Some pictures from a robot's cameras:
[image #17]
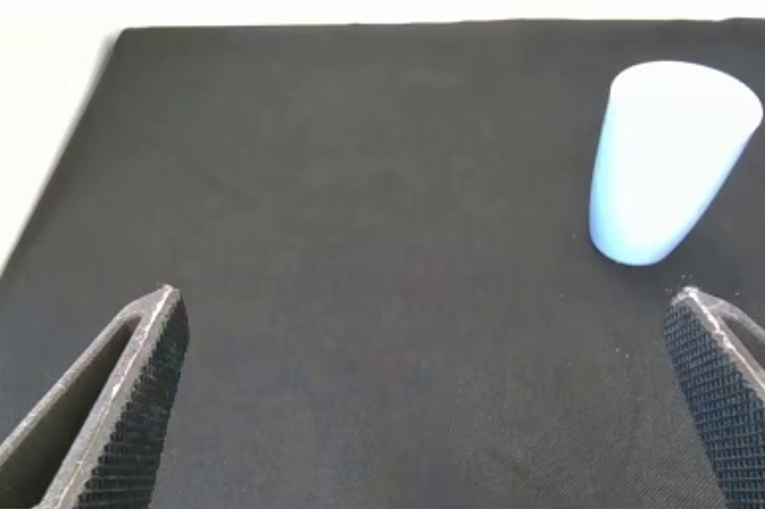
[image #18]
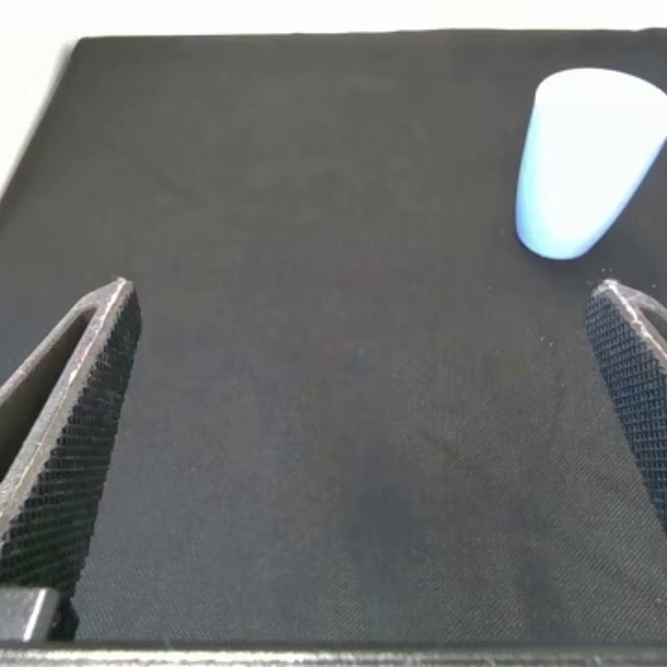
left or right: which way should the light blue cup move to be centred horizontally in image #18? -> left
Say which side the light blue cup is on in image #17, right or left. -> right
